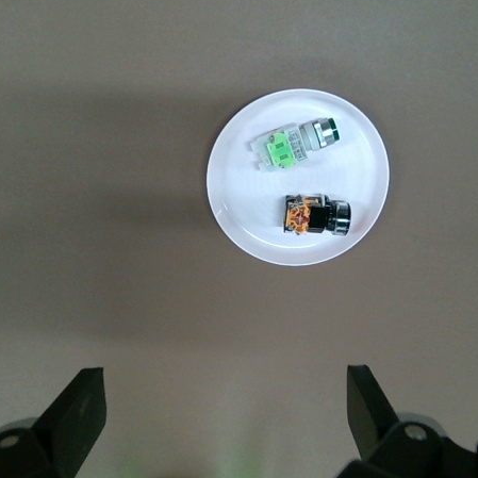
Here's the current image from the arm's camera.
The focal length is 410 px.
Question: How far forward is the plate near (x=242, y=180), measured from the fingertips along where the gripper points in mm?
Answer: 277 mm

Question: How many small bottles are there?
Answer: Two bottles.

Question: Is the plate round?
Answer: Yes, it is.

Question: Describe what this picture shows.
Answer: A white plate holding two small bottles, one clear with a green label and one dark with an orange label, sits on a plain greyish-brown surface, with two black gripper fingers at the bottom edge.

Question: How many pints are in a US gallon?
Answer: There are eight pints in a US gallon.

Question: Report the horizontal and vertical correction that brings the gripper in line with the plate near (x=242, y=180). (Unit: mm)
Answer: Right: 3 mm, up: 74 mm

